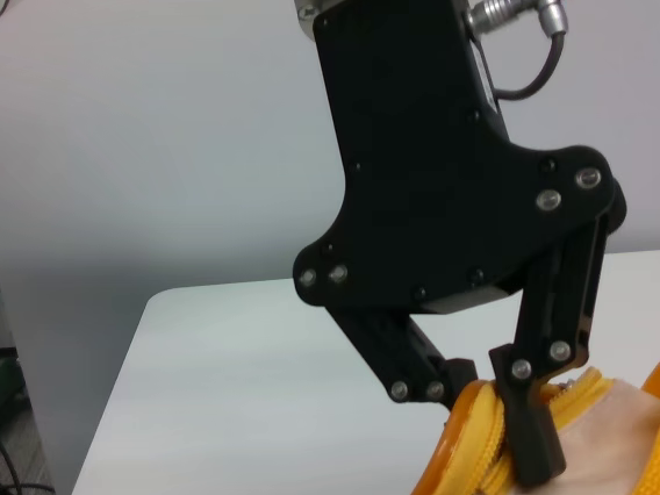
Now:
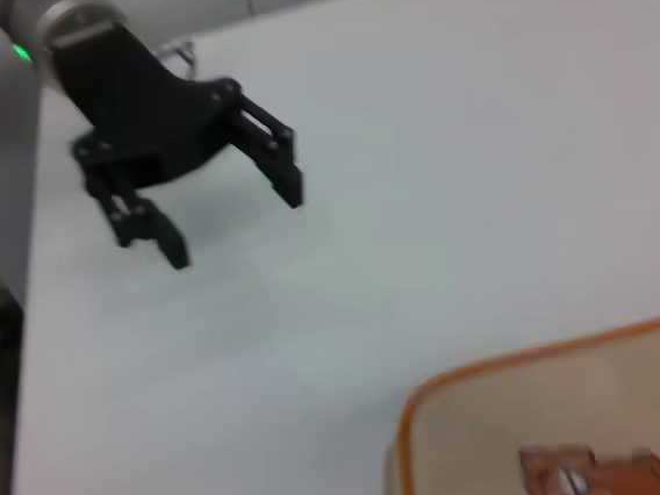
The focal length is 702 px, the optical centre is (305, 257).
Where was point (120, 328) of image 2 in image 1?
out of view
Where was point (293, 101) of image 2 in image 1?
hidden
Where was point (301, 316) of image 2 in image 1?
out of view
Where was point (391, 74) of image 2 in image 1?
[484, 338]
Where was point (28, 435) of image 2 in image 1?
out of view
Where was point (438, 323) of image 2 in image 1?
out of view
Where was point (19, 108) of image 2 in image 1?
[119, 307]
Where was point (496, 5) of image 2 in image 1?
[599, 291]
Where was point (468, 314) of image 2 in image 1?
out of view
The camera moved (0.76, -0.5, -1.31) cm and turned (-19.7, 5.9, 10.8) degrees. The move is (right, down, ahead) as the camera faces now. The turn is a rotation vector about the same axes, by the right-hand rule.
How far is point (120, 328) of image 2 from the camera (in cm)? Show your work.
In image 1: out of view, so can't triangulate
Depth by eye ~ 46.1 cm
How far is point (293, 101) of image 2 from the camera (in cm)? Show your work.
In image 1: hidden, so can't triangulate
Depth by eye ~ 60.6 cm
